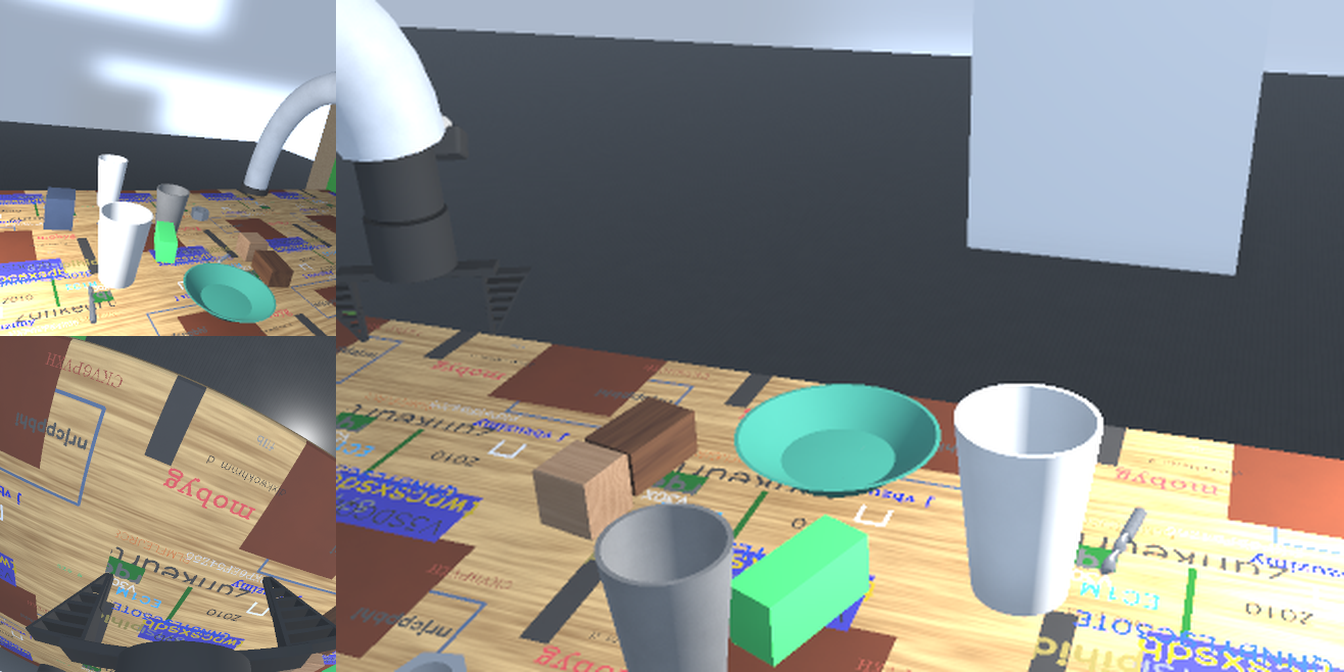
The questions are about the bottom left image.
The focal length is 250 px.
viewer distance to pixel [70, 369]:
13.7 cm
camera range to pixel [261, 406]:
76.1 cm
pixel [60, 565] depth:
22.4 cm
viewer distance to pixel [71, 440]:
16.1 cm
camera range to pixel [197, 522]:
18.1 cm
deeper of pixel [57, 514] and pixel [303, 382]:
pixel [303, 382]
